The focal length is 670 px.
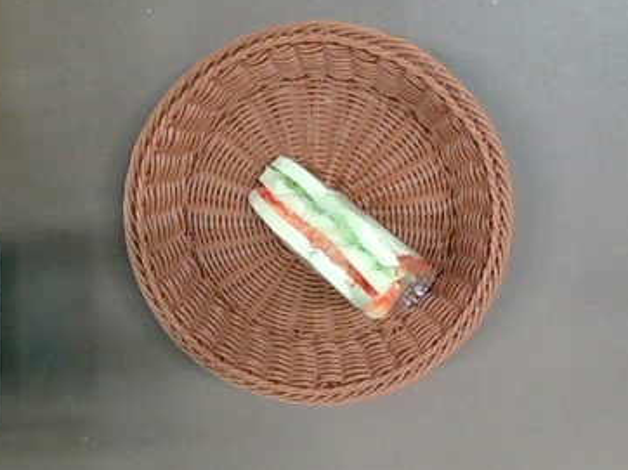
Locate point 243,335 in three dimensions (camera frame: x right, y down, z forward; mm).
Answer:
(-58, 84, 560)

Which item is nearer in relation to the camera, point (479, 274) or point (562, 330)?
point (479, 274)

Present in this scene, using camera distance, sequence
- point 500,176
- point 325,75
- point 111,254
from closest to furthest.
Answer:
1. point 500,176
2. point 325,75
3. point 111,254

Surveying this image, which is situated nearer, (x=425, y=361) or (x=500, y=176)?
(x=500, y=176)

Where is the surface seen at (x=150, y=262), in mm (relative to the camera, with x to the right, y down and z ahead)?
(-126, 22, 523)

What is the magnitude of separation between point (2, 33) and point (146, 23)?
0.11m

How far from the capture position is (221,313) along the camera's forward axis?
56.1 centimetres

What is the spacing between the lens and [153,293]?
52.5 cm

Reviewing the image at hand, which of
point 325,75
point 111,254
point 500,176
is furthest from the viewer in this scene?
point 111,254

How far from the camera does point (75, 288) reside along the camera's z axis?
0.58 meters

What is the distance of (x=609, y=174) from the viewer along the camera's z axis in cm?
54.7

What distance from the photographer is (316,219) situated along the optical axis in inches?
18.97

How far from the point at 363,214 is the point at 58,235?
0.874 ft

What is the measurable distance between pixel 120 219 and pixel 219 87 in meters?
0.15

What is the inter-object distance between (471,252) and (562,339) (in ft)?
0.44

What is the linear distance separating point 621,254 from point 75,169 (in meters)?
0.46

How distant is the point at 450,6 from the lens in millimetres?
525

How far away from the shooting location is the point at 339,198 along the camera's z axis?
49.0 cm

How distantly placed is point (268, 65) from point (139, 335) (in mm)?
259

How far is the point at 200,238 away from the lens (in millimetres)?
556

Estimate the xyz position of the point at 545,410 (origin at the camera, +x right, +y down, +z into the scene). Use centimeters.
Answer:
(21.0, 15.9, 59.4)

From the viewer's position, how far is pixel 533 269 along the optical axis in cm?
56.7

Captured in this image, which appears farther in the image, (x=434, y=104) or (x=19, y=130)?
(x=19, y=130)
